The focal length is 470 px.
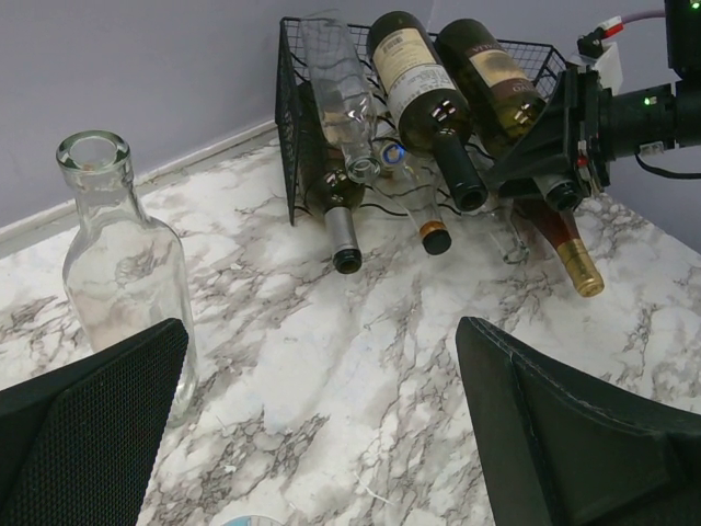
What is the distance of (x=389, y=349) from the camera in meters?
0.469

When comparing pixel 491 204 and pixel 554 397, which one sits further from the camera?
pixel 491 204

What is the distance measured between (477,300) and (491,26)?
48.4 centimetres

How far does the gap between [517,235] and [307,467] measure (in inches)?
15.52

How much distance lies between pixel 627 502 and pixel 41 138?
0.533 metres

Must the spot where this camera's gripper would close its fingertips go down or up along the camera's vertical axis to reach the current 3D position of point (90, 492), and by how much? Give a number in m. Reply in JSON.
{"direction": "down", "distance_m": 0.024}

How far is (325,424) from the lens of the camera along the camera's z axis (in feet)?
1.341

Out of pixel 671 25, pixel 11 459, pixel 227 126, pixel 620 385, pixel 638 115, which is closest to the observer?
pixel 11 459

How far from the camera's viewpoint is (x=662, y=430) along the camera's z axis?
0.062 meters

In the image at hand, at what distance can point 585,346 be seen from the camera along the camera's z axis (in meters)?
0.518

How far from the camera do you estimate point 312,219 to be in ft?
1.843

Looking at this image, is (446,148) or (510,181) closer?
(446,148)

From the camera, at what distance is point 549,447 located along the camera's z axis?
0.088 metres

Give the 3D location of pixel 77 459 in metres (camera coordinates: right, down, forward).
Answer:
(-0.051, 0.036, 0.086)

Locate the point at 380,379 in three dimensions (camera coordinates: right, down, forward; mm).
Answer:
(28, 110, 447)

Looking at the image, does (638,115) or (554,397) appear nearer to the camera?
(554,397)

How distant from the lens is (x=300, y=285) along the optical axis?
1.637 ft

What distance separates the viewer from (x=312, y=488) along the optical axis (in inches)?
14.73

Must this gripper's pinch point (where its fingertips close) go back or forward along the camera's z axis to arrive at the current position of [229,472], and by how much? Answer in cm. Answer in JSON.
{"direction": "forward", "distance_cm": 22.1}

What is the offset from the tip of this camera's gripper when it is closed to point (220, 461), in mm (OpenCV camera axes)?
(-94, 138, 225)

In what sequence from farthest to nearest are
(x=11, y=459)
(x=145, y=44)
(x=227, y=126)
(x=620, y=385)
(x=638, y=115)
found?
(x=227, y=126) → (x=620, y=385) → (x=145, y=44) → (x=638, y=115) → (x=11, y=459)

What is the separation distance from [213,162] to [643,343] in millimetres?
552

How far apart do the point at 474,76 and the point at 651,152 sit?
0.195 metres

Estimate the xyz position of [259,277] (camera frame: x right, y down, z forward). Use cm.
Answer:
(-9.6, 1.5, 49.4)

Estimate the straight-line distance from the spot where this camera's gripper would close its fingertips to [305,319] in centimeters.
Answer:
32.8

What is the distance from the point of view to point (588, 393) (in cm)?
8.6

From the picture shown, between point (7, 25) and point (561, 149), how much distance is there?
473mm
